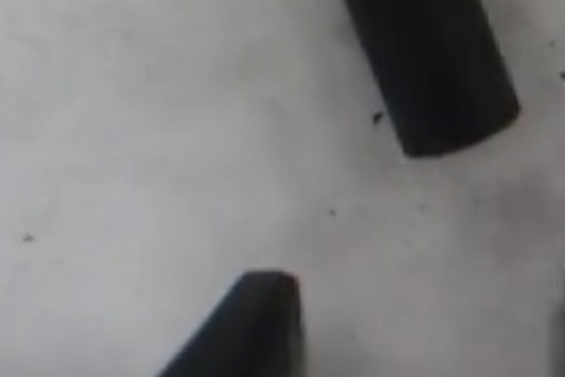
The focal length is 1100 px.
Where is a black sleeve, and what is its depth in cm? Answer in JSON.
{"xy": [418, 19], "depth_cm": 14.6}
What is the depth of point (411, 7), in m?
0.146
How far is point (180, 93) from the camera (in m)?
0.156
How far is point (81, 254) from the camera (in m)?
0.157
